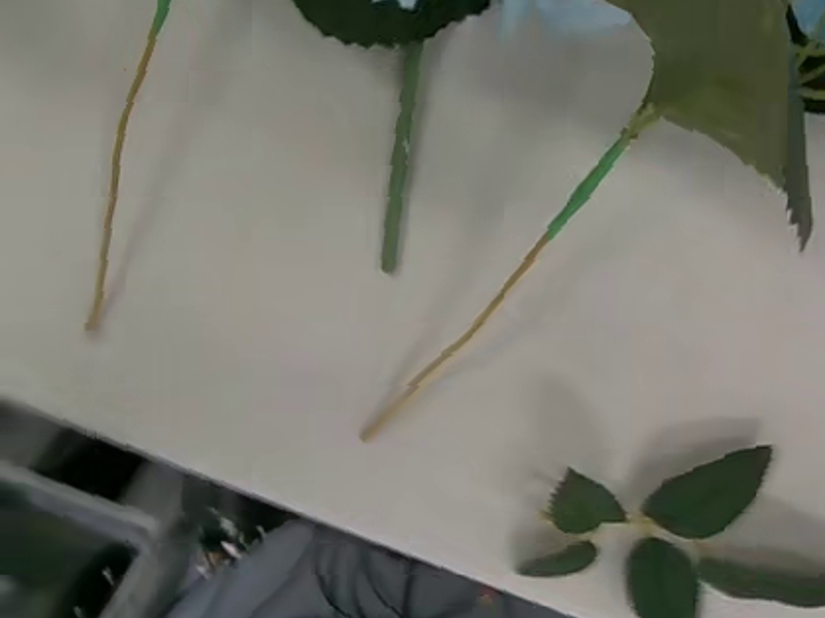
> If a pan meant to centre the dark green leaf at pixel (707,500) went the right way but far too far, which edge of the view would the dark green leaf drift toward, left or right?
left
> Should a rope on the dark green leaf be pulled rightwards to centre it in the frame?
no
